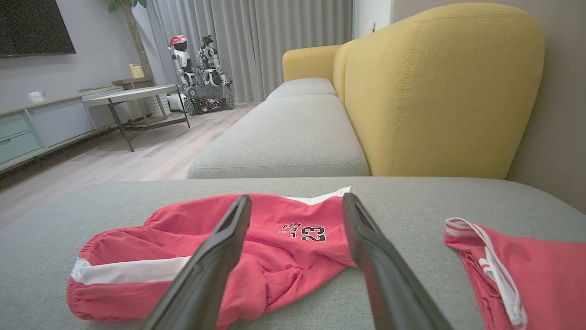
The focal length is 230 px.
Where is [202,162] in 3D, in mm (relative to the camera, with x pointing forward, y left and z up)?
(689, 278, 64)

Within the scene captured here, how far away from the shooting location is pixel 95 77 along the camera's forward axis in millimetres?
2397

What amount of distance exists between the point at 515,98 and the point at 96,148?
2.933 m

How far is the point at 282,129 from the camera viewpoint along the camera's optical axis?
804 mm

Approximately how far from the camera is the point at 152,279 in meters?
0.220

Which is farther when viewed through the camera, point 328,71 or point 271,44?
point 271,44

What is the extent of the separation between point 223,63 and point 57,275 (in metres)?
3.835

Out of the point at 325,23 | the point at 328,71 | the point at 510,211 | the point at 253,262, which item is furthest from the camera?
the point at 325,23

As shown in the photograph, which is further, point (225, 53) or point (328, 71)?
point (225, 53)

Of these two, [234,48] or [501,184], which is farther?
[234,48]

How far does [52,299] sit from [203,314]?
13.54 inches

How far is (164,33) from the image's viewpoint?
10.871 feet

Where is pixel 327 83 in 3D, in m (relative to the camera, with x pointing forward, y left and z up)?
(2.139, -0.324, 0.953)

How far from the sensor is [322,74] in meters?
2.605

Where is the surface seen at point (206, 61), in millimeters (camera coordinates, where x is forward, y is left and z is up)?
(3125, 1214, 1704)

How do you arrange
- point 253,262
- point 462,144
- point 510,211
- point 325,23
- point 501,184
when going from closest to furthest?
point 253,262 < point 510,211 < point 501,184 < point 462,144 < point 325,23

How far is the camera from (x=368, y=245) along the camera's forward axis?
0.257 ft

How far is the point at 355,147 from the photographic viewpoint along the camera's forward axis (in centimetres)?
69.4

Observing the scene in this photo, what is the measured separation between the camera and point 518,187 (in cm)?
40.8

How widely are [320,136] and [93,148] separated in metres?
2.505

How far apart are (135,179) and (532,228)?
1.741m

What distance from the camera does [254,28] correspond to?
126.95 inches

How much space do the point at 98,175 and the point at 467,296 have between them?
2046 mm
